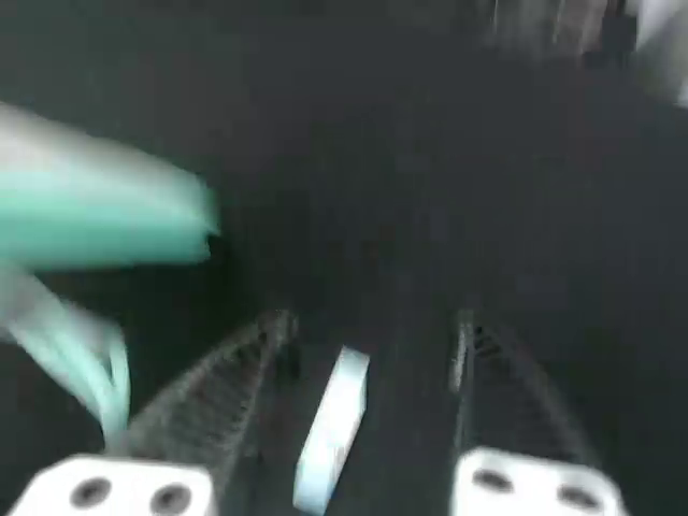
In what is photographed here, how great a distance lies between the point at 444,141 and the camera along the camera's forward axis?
304 mm

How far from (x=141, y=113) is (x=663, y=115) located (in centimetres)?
33.5

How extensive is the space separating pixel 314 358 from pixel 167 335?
78mm

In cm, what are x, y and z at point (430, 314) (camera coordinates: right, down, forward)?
(5.1, 3.4, 26.8)

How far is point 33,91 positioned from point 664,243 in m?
0.39

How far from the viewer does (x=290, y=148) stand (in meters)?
0.29

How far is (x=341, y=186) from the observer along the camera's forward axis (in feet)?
0.94

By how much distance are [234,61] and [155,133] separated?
0.230 feet

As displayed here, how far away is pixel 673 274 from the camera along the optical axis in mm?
288

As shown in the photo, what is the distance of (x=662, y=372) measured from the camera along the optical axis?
0.27m

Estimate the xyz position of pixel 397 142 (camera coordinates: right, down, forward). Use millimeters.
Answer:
(37, -68, 301)

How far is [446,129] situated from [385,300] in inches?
4.67

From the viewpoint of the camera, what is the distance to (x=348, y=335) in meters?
0.26

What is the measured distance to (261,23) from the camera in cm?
32.6

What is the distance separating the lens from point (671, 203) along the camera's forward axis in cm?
30.3

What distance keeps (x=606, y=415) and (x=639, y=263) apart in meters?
0.09

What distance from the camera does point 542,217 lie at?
0.29 metres

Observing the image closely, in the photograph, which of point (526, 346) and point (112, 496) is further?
point (526, 346)

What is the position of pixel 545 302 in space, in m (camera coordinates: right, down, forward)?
(0.117, 0.028, 0.275)

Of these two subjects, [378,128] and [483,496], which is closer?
[483,496]

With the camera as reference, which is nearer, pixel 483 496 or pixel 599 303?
pixel 483 496
